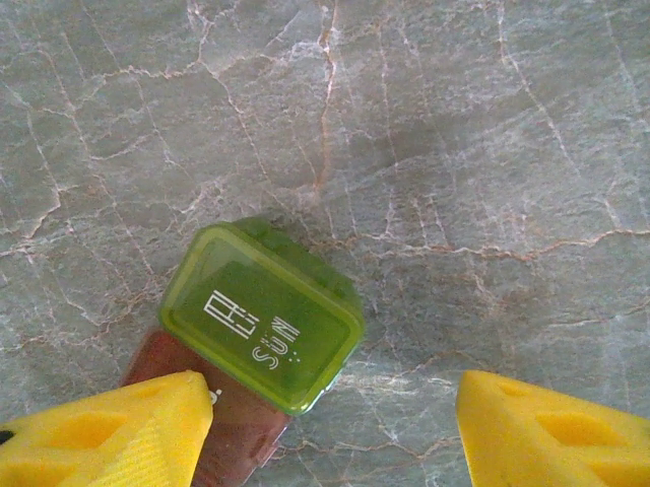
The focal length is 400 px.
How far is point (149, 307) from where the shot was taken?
11.7 centimetres

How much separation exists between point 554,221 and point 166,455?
0.096m

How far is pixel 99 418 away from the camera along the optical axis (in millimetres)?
70

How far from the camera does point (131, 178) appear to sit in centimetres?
10.9

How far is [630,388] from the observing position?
9.7cm

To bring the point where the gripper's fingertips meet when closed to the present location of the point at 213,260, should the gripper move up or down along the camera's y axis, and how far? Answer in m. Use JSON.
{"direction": "up", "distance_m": 0.031}

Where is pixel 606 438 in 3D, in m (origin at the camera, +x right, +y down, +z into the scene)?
(0.046, 0.033, 0.065)

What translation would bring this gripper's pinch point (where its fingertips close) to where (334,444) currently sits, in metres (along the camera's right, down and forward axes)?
(0.001, 0.025, 0.022)

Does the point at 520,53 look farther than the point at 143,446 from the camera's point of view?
Yes

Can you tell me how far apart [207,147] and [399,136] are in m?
0.049

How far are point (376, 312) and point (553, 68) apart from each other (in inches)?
2.76

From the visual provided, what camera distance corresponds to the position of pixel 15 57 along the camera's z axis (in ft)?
0.353

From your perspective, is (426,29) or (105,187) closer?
(426,29)

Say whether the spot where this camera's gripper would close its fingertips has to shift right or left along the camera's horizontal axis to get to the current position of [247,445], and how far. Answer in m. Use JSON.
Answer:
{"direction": "left", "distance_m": 0.020}

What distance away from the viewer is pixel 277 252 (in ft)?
0.278

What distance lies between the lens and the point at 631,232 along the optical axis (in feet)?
0.295

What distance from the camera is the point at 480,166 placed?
9.3 cm

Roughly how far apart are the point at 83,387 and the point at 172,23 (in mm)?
113

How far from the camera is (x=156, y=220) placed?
0.362 ft

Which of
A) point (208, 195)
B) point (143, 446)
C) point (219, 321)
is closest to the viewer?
point (143, 446)

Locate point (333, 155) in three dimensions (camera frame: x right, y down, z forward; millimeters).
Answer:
(1, -21, 98)

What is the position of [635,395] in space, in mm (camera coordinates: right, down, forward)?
(76, 38, 97)

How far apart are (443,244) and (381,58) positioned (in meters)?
0.046

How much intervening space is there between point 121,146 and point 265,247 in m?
0.056

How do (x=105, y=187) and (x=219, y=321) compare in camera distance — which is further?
(x=105, y=187)

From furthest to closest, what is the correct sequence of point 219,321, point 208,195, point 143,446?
point 208,195, point 219,321, point 143,446

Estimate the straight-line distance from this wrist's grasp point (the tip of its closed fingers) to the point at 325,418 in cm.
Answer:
2.6
